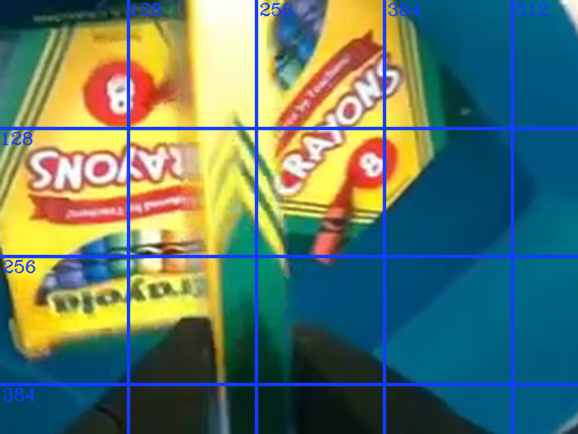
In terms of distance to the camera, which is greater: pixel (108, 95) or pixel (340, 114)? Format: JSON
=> {"estimate": "pixel (340, 114)"}
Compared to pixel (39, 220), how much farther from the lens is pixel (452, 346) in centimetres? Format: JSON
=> {"estimate_cm": 9.8}
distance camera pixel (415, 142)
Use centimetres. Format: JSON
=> {"estimate_cm": 22.8}
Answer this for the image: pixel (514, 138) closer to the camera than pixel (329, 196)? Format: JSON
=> {"estimate": false}
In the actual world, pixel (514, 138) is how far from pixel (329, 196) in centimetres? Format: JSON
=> {"estimate_cm": 7.6}
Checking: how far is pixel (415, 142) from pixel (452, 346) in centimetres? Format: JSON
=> {"estimate_cm": 9.0}
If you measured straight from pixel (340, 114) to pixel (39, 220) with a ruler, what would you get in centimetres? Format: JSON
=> {"estimate_cm": 9.2}
